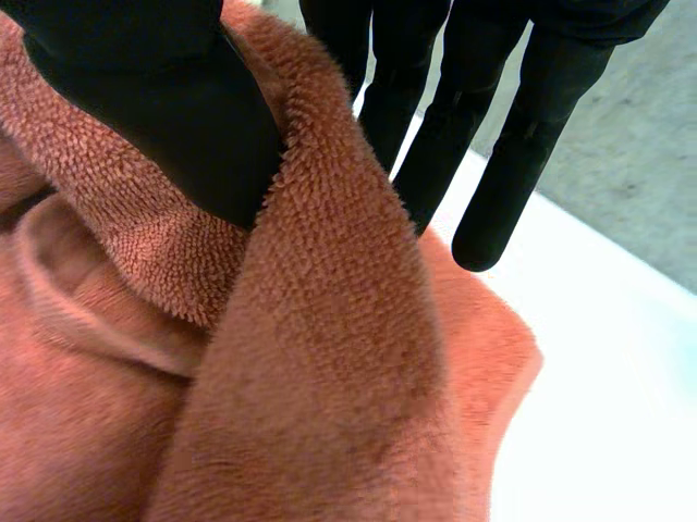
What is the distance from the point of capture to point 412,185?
14.1 cm

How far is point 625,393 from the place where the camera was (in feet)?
0.909

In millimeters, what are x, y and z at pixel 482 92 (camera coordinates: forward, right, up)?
(136, 44, 53)

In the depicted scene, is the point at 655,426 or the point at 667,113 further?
the point at 667,113

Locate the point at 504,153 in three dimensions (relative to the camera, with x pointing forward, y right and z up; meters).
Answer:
(0.130, 0.049, 0.031)

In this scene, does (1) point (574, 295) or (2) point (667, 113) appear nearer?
(1) point (574, 295)

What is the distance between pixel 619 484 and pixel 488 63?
21.0cm

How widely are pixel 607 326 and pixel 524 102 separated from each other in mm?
298

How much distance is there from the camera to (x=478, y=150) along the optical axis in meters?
0.722

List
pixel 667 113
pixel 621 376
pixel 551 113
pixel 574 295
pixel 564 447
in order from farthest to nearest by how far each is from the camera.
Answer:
pixel 667 113 > pixel 574 295 > pixel 621 376 > pixel 564 447 > pixel 551 113

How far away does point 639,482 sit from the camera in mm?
214

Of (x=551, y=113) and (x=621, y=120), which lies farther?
(x=621, y=120)

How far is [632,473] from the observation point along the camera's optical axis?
21.8cm

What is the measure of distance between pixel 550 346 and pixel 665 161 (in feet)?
1.530

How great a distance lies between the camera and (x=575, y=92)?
0.383 ft

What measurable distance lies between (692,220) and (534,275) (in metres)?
0.379

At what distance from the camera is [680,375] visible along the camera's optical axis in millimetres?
334

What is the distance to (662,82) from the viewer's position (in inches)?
22.25

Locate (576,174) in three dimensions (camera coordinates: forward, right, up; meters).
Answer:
(0.647, 0.352, 0.126)

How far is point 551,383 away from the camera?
0.822 feet

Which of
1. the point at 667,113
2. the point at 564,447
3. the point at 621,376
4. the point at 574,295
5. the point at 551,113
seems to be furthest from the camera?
the point at 667,113

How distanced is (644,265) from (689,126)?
192 millimetres

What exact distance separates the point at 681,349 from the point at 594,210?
0.314 m
